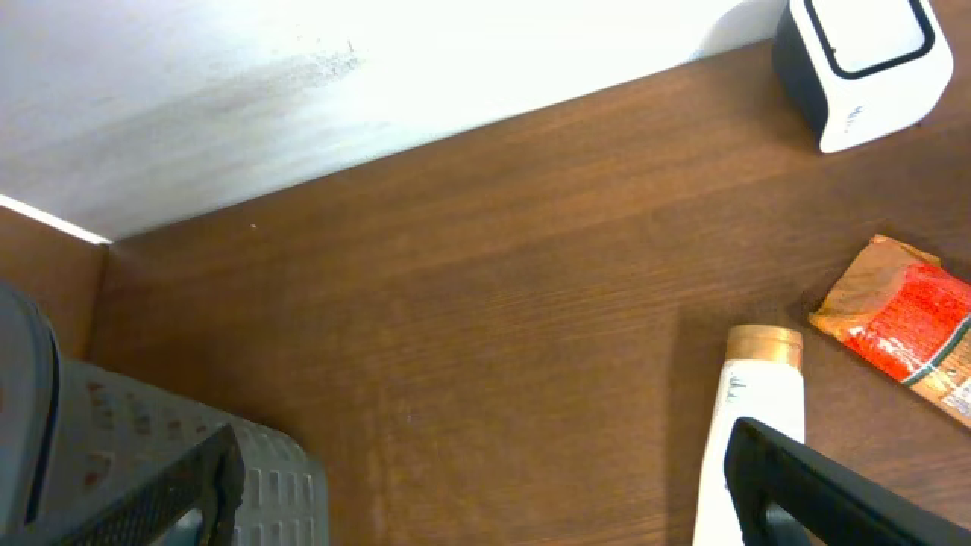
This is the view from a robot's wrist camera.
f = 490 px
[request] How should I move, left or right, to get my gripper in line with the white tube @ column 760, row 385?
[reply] right
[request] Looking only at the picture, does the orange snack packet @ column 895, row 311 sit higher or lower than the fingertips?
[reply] higher
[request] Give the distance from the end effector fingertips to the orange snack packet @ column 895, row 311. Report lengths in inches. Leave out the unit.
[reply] 14.6
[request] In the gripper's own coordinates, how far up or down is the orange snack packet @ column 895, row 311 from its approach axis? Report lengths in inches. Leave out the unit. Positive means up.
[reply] -3.9
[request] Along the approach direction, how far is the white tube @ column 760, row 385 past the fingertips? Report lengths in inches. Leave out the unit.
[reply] 7.7
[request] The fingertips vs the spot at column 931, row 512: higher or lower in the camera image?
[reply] higher
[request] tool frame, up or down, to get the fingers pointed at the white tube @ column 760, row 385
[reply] down
